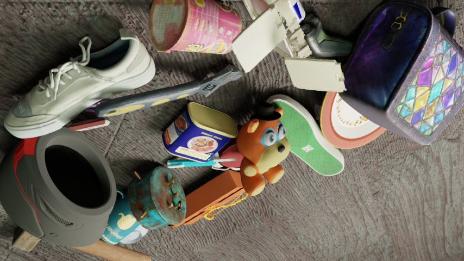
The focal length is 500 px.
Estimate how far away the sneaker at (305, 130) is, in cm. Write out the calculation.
Edges: (271, 96), (334, 175)
True span across the view ≈ 20.4 cm
Span in the image = √((334 − 271)² + (175 − 96)²) = 101 px
Distance from the camera = focal length × true span ÷ span in the image = 500 × 20.4 ÷ 101 = 101.0 cm
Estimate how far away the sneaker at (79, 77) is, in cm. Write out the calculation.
Edges: (4, 122), (146, 47)
True span across the view ≈ 23.7 cm
Span in the image = √((146 − 4)² + (122 − 47)²) = 161 px
Distance from the camera = focal length × true span ÷ span in the image = 500 × 23.7 ÷ 161 = 73.6 cm
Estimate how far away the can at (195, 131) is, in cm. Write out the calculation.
Edges: (219, 111), (179, 157)
True span across the view ≈ 11.4 cm
Span in the image = √((219 − 179)² + (157 − 111)²) = 61 px
Distance from the camera = focal length × true span ÷ span in the image = 500 × 11.4 ÷ 61 = 93.4 cm
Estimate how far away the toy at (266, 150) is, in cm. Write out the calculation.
Edges: (262, 103), (271, 183)
True span across the view ≈ 14.9 cm
Span in the image = √((271 − 262)² + (183 − 103)²) = 81 px
Distance from the camera = focal length × true span ÷ span in the image = 500 × 14.9 ÷ 81 = 92.0 cm
